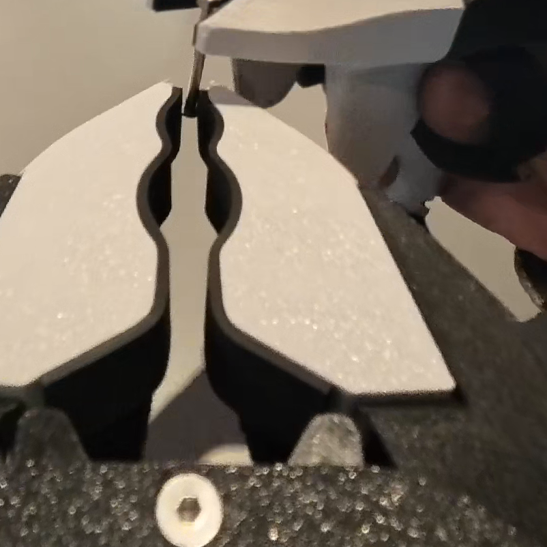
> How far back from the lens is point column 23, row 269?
7.5 centimeters
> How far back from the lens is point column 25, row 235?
7.9 centimeters
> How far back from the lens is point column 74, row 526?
5.3 centimeters
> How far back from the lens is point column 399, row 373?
7.4 centimeters
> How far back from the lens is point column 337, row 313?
7.8 centimeters
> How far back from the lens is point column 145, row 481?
5.7 centimeters
